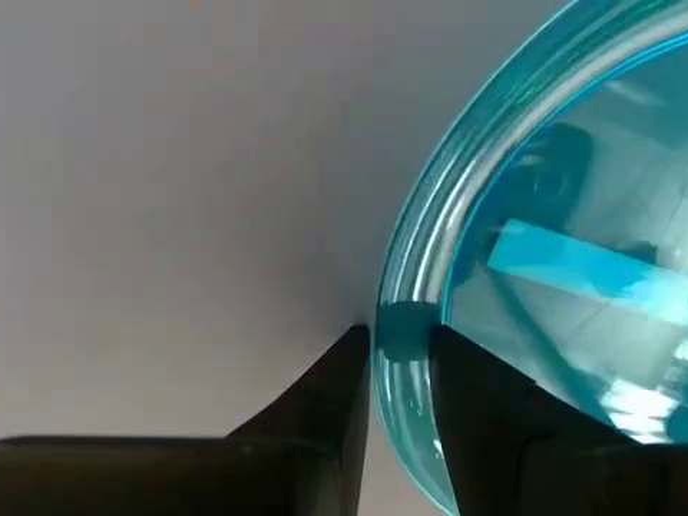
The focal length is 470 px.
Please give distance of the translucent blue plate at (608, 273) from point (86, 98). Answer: 12.5 cm
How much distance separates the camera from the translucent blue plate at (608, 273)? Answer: 11.5 cm
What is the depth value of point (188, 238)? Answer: 10.7 cm
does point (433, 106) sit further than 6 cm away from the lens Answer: yes
